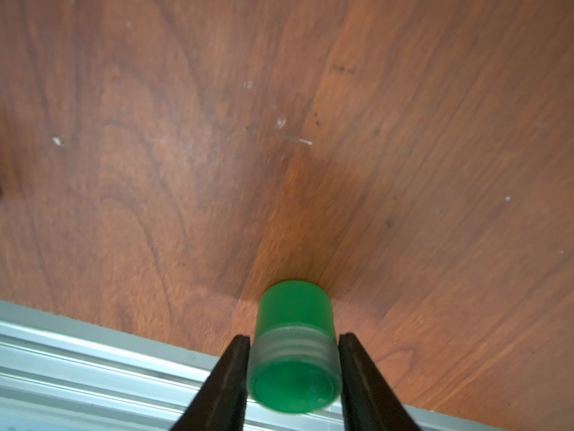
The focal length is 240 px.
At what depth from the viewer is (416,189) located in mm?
84

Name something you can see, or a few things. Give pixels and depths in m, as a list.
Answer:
- green paint can (295, 317): 0.090 m

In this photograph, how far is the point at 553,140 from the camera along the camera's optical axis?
76 mm

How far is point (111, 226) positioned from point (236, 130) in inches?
2.40

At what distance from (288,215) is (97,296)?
0.310ft

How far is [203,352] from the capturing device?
12.9 cm

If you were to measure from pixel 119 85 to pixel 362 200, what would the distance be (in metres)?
0.08

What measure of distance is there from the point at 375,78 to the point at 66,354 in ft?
0.62

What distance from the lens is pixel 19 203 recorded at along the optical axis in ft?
0.30

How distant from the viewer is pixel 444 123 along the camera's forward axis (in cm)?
7.4

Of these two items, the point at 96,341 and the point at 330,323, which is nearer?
the point at 330,323

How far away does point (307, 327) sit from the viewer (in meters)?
0.09

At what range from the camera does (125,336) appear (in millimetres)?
128

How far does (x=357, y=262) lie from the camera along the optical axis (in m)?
0.10

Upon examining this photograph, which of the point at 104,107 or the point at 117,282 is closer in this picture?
the point at 104,107

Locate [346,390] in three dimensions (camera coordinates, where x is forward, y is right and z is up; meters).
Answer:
(0.084, 0.021, -0.057)

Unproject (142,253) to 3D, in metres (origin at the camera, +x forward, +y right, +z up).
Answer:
(0.101, -0.058, -0.014)

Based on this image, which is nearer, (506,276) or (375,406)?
(375,406)
